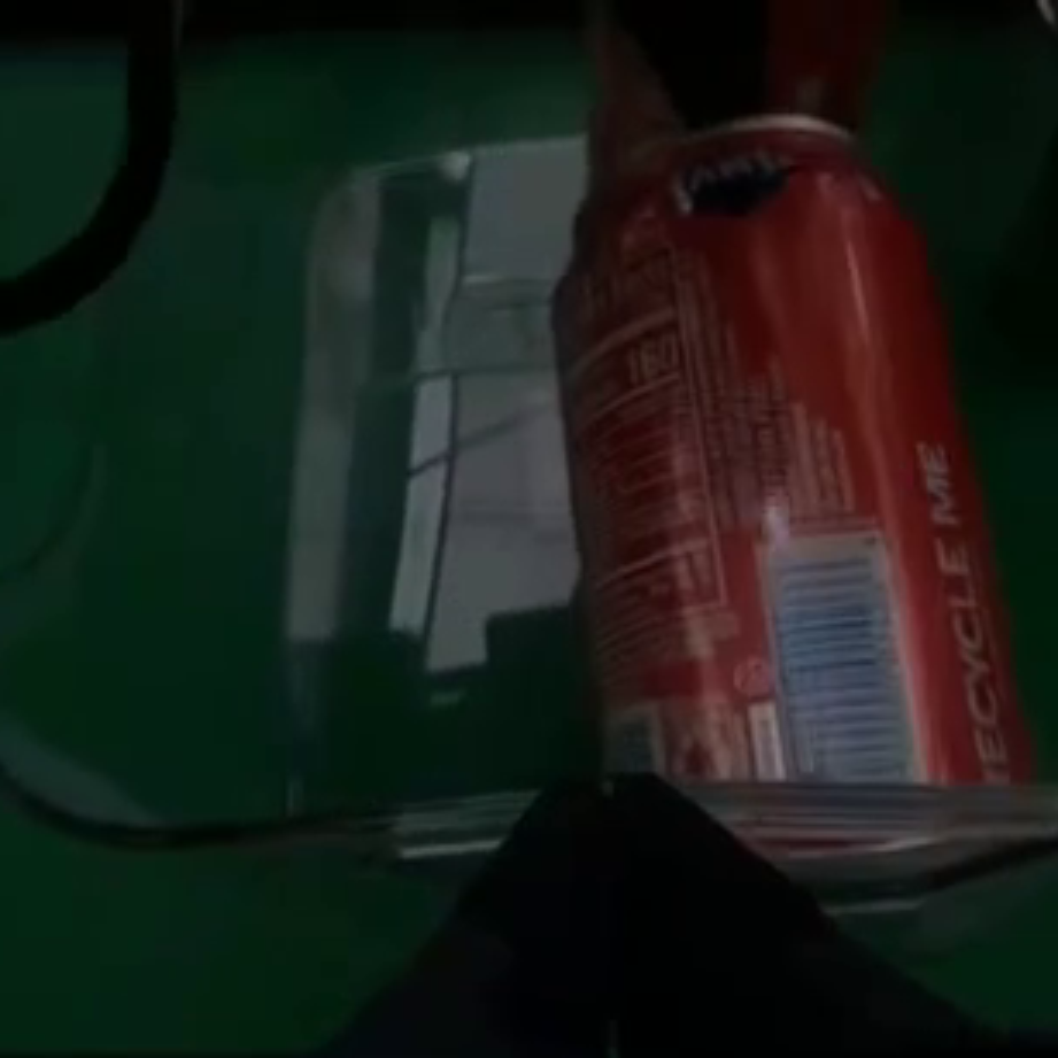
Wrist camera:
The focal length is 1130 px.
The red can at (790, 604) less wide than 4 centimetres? No
